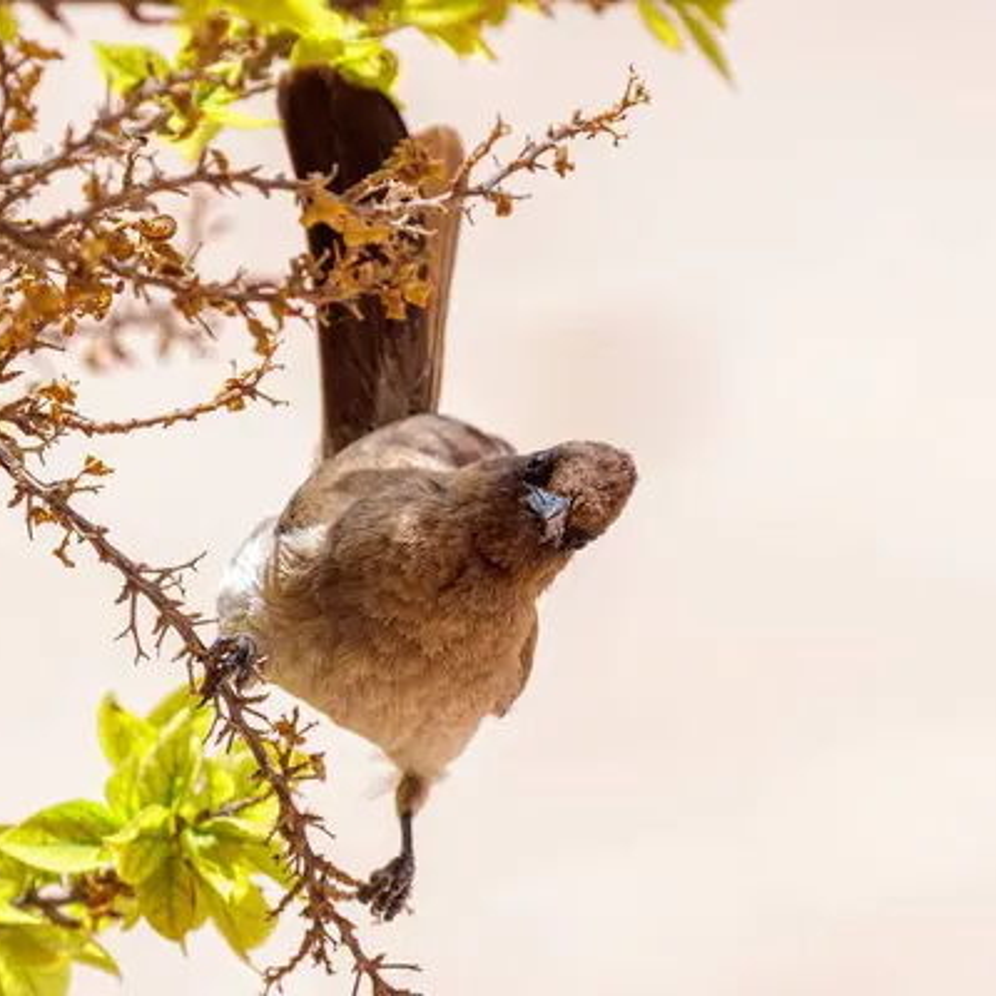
1. what is distance between the bird near (402, 506) and the point at (608, 471)
Roughly is fine.
5 centimeters
2. Estimate depth: the bird near (402, 506). Roughly is fine.
52 centimeters
3. the depth at the point at (608, 471)? Roughly is fine.
50 centimeters
4. How far would I have to move to get from the point at (295, 563) to the point at (544, 519) in a straight line? Roughly is fine.
6 centimeters
